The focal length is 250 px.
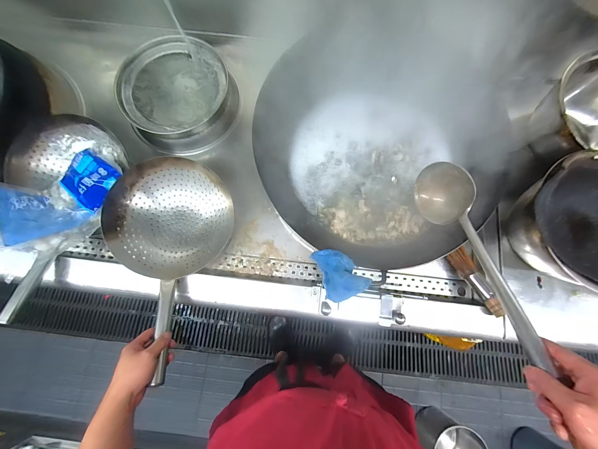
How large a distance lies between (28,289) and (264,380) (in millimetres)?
583

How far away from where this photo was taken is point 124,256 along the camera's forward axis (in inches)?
23.84

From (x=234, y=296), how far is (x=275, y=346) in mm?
333

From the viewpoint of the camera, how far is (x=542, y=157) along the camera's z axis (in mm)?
672

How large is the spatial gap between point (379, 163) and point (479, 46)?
0.546 m

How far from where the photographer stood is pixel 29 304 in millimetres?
1231

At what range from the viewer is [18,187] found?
24.61 inches

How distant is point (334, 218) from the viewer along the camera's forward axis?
0.581 m

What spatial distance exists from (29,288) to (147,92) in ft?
1.872

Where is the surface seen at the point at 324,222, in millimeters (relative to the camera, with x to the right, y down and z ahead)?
(58, -4, 580)

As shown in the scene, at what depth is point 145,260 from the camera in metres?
0.626

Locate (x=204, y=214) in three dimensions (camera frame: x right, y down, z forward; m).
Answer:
(-0.259, -0.026, 0.692)

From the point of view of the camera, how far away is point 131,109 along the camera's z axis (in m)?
0.693

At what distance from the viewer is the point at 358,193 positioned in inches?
23.39

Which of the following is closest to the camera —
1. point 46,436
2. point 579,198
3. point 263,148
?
point 263,148

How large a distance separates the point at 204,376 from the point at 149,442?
1.168 ft

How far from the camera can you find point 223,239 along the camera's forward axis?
2.107 feet

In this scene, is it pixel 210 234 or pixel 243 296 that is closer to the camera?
pixel 210 234

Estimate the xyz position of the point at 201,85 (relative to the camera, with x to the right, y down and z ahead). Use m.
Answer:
(-0.275, -0.391, 0.712)

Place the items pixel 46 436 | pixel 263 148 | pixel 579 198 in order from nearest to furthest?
1. pixel 263 148
2. pixel 579 198
3. pixel 46 436

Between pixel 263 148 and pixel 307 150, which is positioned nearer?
pixel 263 148

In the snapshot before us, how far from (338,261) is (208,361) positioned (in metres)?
1.193

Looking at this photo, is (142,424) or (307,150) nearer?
(307,150)
